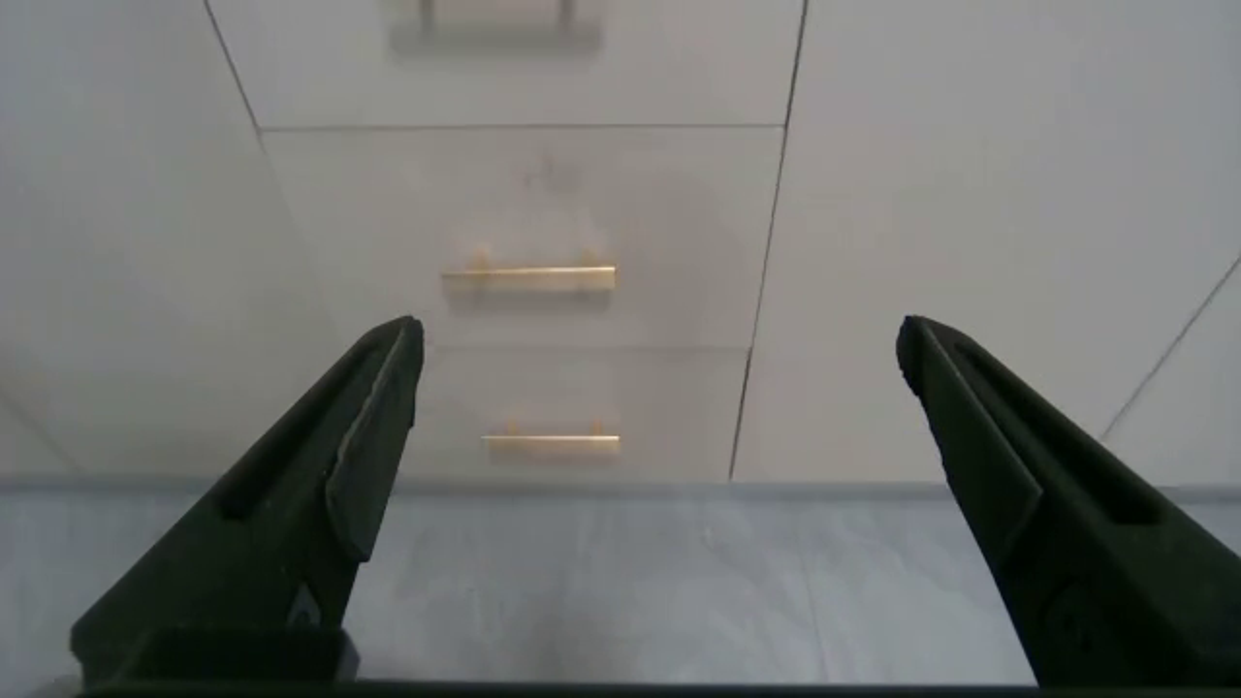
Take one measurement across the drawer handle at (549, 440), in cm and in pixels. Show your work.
Real size ≈ 15.1 cm
Endpoints: (485, 442), (619, 439)
Size in pixels = √((619 - 485)² + (442 - 439)²) = 134 px
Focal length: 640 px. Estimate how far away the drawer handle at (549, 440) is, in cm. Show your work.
Distance = focal length × real size / size in pixels = 640 × 15.1 / 134 = 72.1 cm
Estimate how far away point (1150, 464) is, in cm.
77.2
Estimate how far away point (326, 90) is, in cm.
45.7
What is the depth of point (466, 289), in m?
0.576
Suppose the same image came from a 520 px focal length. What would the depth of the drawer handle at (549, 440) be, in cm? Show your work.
Distance = focal length × real size / size in pixels = 520 × 15.1 / 134 = 58.6 cm
